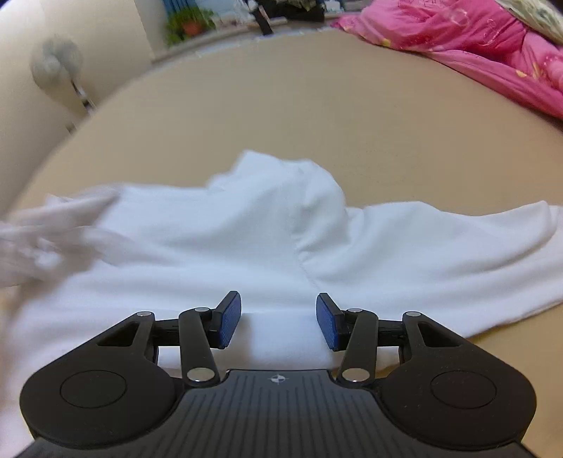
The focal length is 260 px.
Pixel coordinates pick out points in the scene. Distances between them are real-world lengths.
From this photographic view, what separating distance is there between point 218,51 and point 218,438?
4.372ft

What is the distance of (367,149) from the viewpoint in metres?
0.29

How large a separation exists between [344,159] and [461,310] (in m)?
0.20

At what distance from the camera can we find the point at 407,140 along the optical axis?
0.946 ft

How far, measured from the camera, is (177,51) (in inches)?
55.23

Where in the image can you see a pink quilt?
[474, 46]

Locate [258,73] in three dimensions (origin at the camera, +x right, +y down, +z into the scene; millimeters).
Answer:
(-59, -402, 563)

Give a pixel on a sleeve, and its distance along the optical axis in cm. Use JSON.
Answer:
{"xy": [493, 240], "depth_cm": 14.5}

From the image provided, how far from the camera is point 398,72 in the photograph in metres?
0.47

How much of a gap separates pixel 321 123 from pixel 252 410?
357 mm

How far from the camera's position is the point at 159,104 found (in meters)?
0.58

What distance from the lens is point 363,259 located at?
0.16m

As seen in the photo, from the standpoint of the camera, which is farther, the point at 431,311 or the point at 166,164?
the point at 166,164

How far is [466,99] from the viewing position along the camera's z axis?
0.36 m

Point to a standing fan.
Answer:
(59,70)

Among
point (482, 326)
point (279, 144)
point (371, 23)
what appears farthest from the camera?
point (371, 23)

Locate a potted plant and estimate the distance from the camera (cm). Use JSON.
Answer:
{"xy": [190, 23], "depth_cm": 144.4}

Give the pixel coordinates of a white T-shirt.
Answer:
(267, 246)

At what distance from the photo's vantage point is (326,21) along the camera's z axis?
4.109 feet

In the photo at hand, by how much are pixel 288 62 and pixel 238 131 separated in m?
0.39

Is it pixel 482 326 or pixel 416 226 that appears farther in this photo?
pixel 416 226

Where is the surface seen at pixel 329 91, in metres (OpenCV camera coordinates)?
(0.084, -0.261, 0.419)
